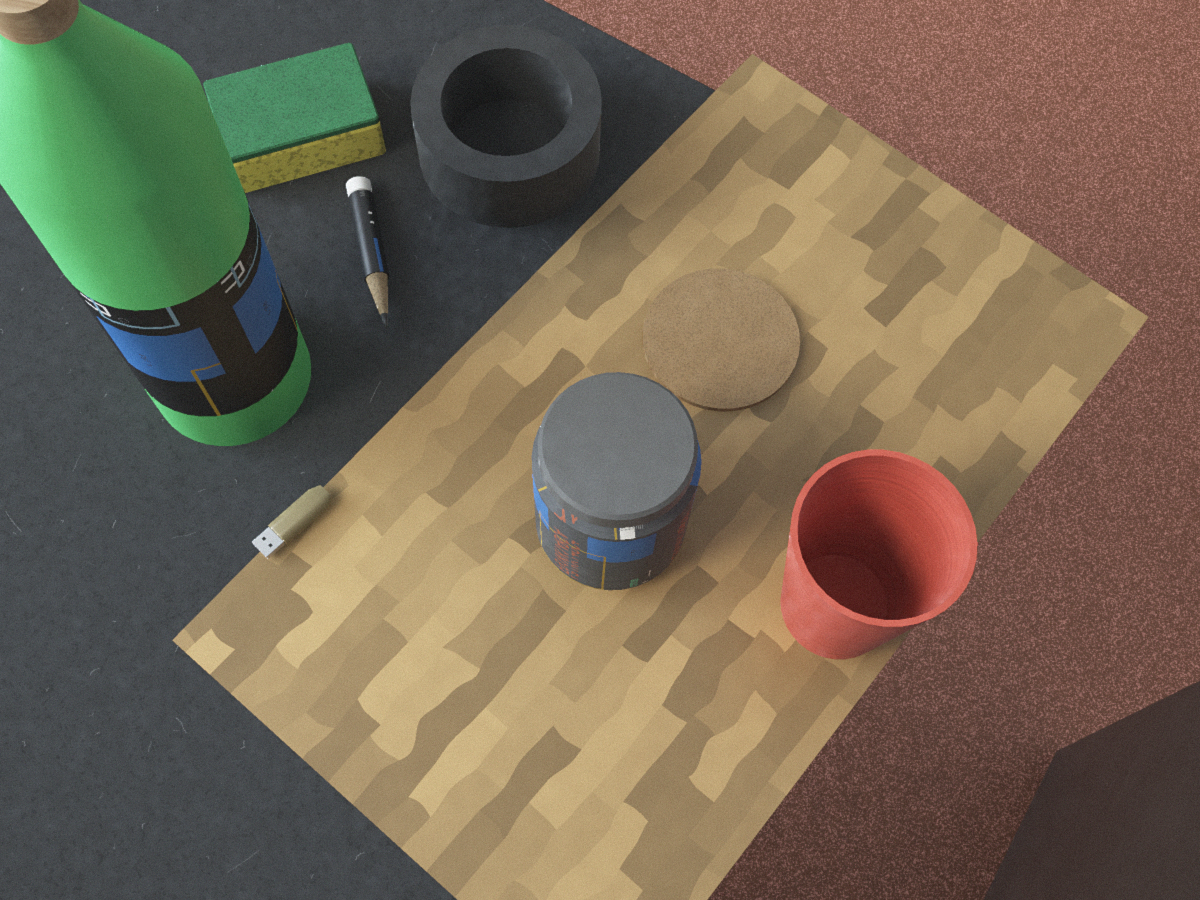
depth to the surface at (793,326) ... 75 centimeters
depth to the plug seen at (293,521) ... 69 centimeters
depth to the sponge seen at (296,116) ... 76 centimeters
